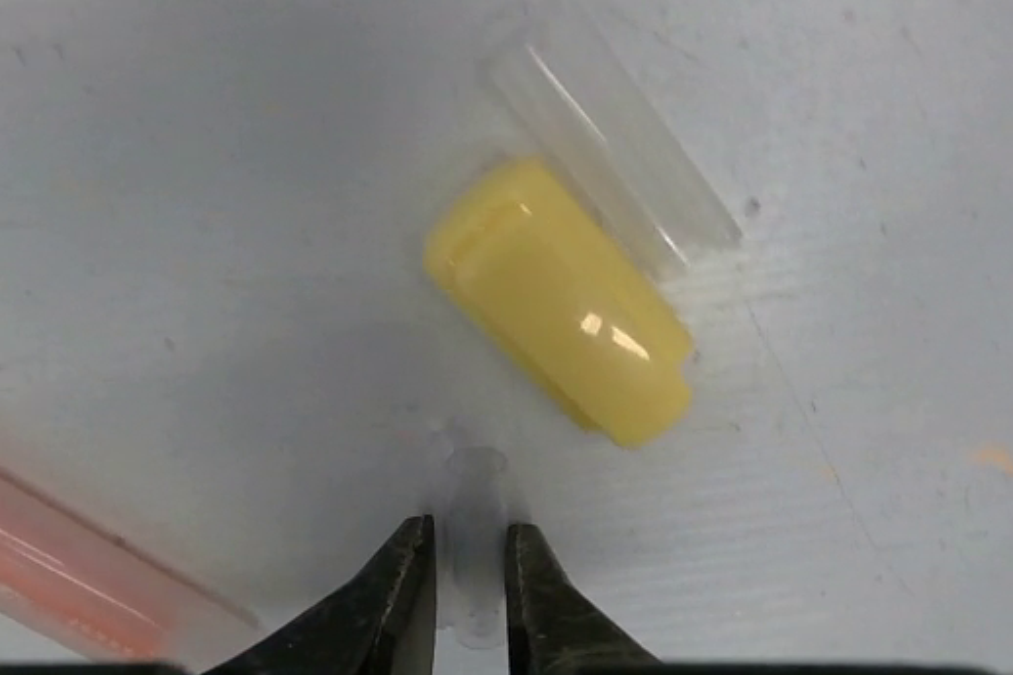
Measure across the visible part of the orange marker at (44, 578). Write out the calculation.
Real size ≈ 2.2 cm
Edges: (20, 621), (77, 520)
Size in the image = √((77 − 20)² + (621 − 520)²) = 116 px
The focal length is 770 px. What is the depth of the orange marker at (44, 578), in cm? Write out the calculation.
Depth = focal length × real size ÷ size in the image = 770 × 2.2 ÷ 116 = 14.6 cm
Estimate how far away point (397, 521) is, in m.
0.149
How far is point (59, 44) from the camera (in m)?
0.109
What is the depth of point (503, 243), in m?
0.109
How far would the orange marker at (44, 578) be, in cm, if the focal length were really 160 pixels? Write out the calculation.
Depth = focal length × real size ÷ size in the image = 160 × 2.2 ÷ 116 = 3.0 cm
